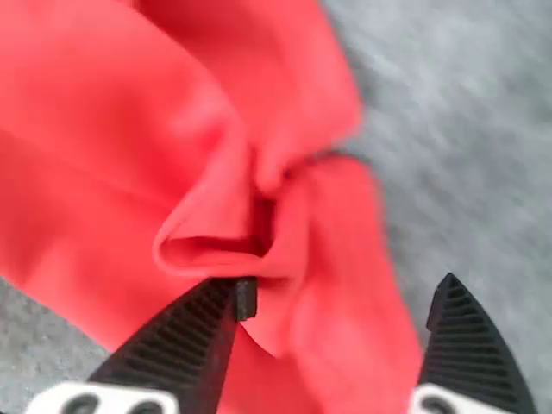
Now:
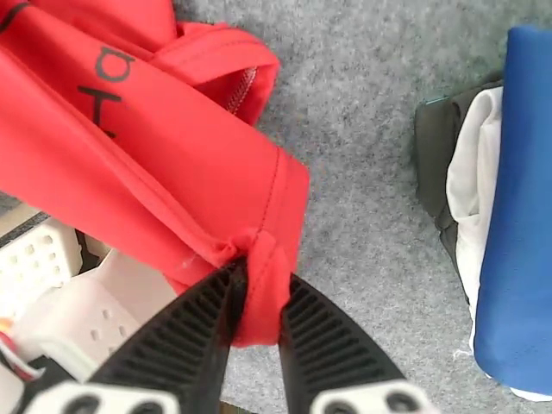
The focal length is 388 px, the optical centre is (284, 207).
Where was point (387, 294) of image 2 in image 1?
out of view
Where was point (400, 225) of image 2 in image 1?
out of view
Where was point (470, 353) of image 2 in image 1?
out of view
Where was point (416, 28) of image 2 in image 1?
out of view
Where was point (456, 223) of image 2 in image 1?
out of view
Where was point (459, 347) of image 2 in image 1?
out of view
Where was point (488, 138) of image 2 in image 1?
out of view
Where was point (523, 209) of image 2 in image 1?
out of view
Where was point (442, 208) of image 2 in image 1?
out of view
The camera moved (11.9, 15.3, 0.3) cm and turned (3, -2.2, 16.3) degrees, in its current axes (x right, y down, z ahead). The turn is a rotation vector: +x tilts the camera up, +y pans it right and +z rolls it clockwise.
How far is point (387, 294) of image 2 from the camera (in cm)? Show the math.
Same point in image 1: out of view, so can't triangulate
Estimated depth ≈ 23.7 cm
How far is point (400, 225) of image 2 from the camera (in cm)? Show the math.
Same point in image 1: out of view, so can't triangulate
Estimated depth ≈ 21.9 cm
